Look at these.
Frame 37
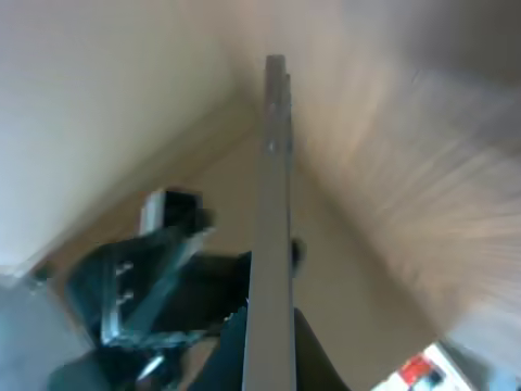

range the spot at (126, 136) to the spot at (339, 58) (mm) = 578
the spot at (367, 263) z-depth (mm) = 797
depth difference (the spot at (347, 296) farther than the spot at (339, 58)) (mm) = 452
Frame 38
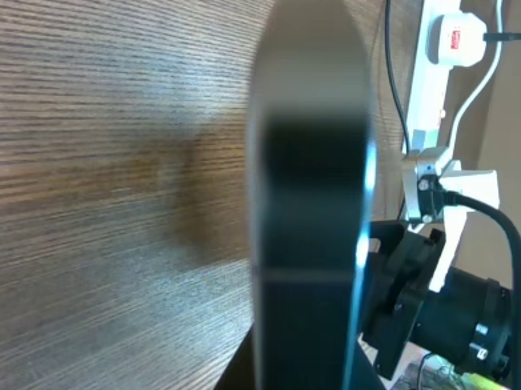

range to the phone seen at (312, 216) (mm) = 47
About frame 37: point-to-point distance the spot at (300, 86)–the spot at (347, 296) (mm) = 498
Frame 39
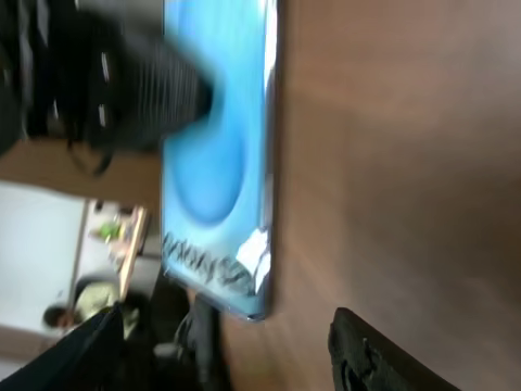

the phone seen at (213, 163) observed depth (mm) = 124
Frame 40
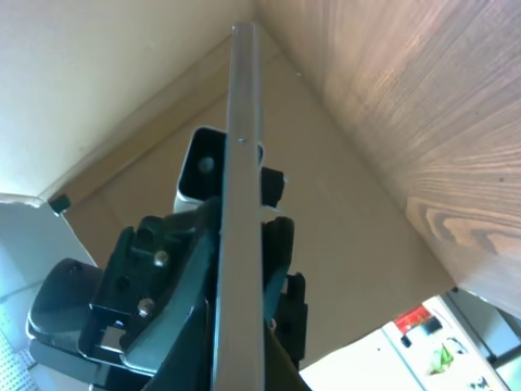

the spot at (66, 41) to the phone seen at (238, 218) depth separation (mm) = 469
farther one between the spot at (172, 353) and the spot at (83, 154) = spot at (83, 154)
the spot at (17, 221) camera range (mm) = 2393
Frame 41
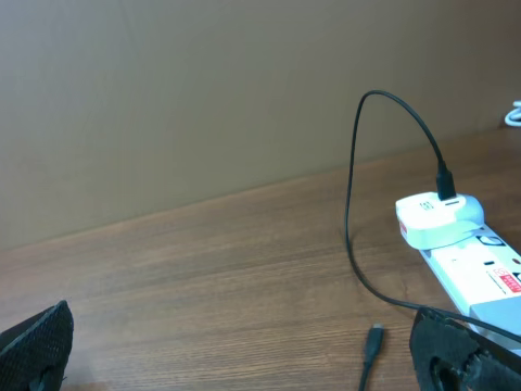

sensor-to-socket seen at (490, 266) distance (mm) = 297
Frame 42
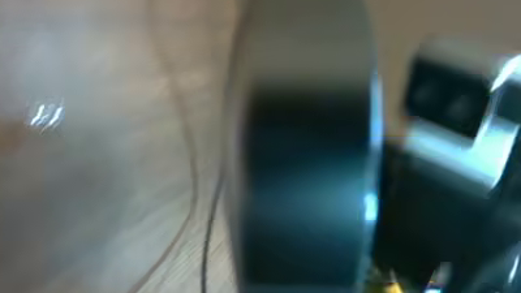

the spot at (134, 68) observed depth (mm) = 288
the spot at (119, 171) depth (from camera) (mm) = 280
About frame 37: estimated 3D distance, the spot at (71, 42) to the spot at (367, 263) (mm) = 701
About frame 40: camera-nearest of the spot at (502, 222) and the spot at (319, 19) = spot at (502, 222)
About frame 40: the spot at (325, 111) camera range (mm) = 833
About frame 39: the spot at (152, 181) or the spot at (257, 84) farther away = spot at (152, 181)
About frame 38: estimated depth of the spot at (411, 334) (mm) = 255
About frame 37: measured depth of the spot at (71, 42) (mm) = 513
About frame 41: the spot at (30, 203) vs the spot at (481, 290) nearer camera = spot at (481, 290)
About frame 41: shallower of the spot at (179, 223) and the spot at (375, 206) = spot at (375, 206)
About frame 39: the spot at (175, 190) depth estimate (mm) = 145
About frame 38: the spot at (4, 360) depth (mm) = 178
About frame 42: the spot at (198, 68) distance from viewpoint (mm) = 359
